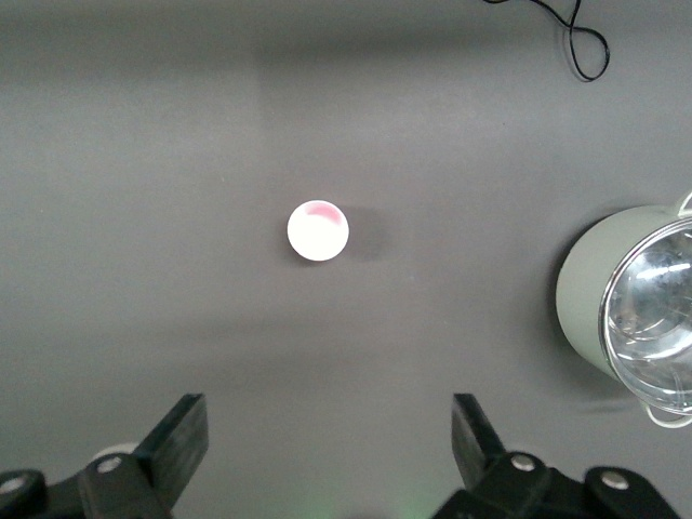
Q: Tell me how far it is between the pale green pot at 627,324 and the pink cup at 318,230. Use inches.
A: 18.4
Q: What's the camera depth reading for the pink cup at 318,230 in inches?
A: 23.4
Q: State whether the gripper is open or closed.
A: The gripper is open.
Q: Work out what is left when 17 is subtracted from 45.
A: It's 28.
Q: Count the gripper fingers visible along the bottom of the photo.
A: There are two gripper fingers.
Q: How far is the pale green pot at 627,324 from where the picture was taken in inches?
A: 23.6
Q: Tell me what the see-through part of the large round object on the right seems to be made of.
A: It seems to be made of clear glass or plastic.
